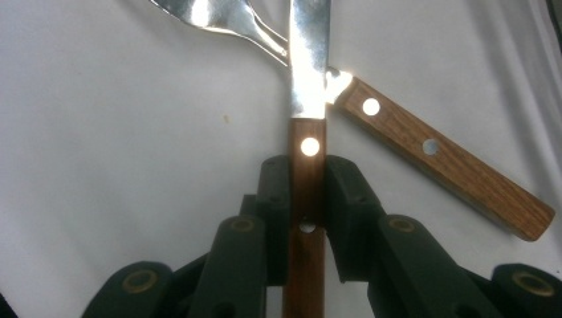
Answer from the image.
### Give me the depth of the knife @ (308, 100). (Unit: m)
0.085 m

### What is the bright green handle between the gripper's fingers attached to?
The handle between the fingers is brown, not green, and it is attached to a shiny metal blade.

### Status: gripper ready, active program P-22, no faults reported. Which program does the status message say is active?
The active program is P-22.

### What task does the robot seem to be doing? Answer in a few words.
Picking up cutlery

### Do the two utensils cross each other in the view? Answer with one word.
Yes

### what depth is the wood-handled fork @ (438, 155) at
(Unit: m)
0.107 m

